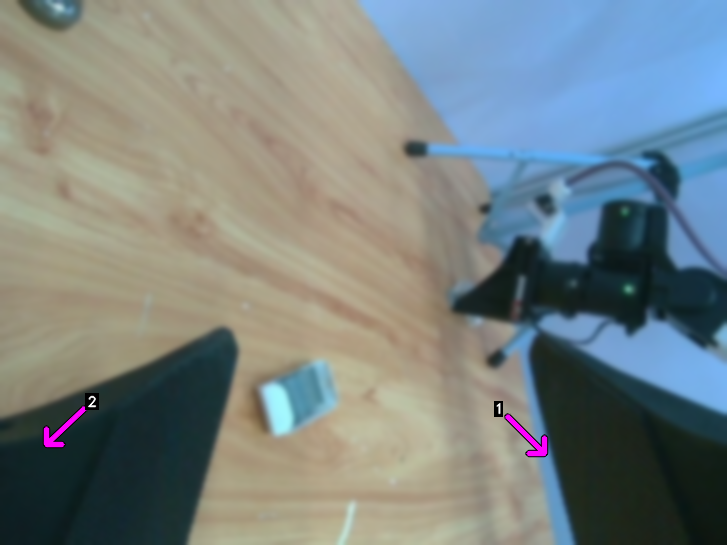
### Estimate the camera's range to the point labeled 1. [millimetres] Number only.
792

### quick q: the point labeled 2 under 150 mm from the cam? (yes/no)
yes

